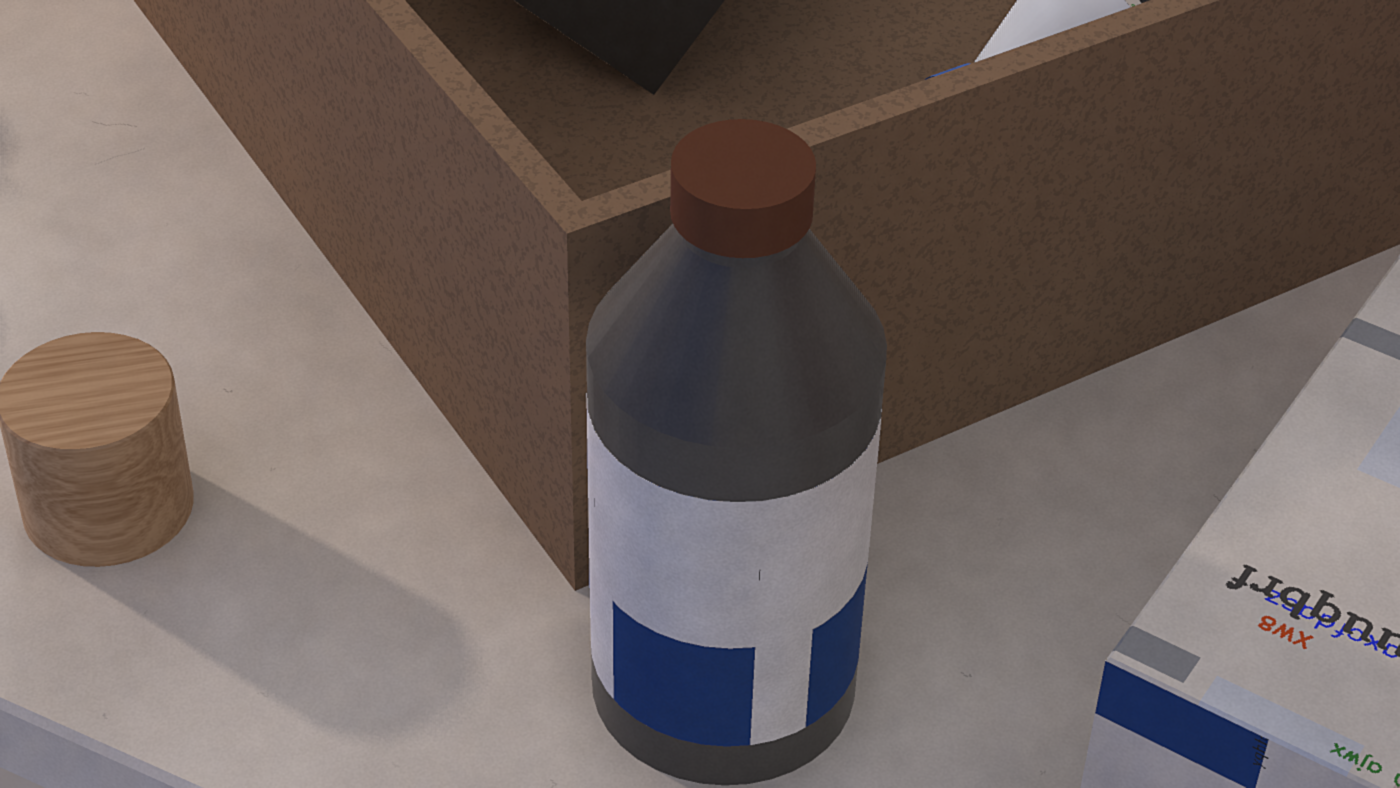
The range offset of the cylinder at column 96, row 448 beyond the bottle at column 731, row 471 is 9.3 cm.
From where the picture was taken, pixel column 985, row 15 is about 84.2 cm away.
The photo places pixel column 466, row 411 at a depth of 68.2 cm.
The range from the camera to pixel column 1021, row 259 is 66.8 cm.
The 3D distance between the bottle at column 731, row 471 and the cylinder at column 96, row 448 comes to 18.2 cm.
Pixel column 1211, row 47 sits 65.5 cm from the camera.
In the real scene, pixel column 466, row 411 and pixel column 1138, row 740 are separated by 21.7 cm, point to point.
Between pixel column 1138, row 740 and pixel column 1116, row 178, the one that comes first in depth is pixel column 1138, row 740.
